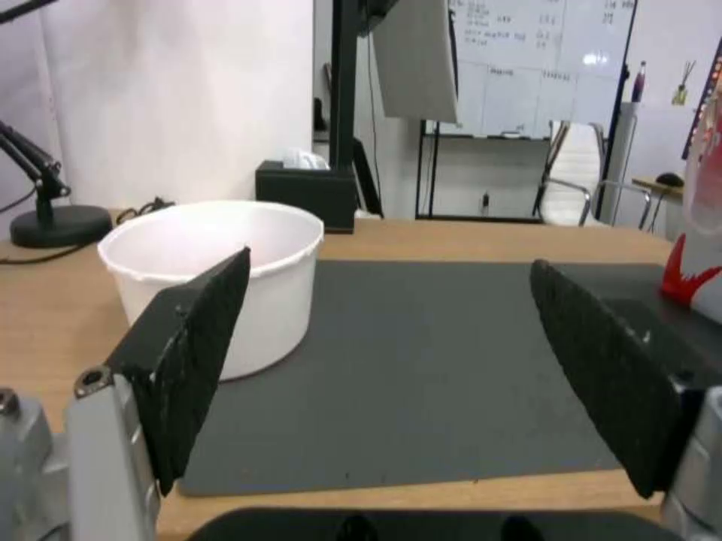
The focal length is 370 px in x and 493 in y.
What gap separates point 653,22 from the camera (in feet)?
9.457

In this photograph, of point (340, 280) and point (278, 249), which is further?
point (340, 280)

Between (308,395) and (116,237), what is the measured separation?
0.244 metres

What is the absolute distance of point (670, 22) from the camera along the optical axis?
2.895m

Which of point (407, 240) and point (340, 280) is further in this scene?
point (407, 240)

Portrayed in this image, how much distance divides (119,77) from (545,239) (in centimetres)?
96.7

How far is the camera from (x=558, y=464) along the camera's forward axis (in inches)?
11.67

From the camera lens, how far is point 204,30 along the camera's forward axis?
2.495 feet

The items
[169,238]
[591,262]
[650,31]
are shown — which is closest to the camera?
[169,238]

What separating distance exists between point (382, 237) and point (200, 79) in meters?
0.468

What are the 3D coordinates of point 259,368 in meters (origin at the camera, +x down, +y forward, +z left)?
(0.073, 0.364, 0.101)

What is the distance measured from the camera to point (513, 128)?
2932 mm

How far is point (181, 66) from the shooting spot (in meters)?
0.772

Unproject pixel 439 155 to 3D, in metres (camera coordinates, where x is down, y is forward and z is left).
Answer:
(-0.743, 3.108, -0.670)

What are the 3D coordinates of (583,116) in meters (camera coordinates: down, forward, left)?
(-0.959, 2.985, -1.830)

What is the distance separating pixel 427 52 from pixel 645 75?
239.9 cm

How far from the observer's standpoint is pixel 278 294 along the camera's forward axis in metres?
0.348

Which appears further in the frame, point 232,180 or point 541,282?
point 232,180

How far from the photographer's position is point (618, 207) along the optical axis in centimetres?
309.8

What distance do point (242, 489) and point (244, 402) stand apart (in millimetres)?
81

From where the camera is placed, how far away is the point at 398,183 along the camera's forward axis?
3127 millimetres

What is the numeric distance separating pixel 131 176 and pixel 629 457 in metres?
0.953

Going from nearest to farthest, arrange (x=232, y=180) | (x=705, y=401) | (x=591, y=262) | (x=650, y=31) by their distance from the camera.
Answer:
(x=705, y=401)
(x=591, y=262)
(x=232, y=180)
(x=650, y=31)
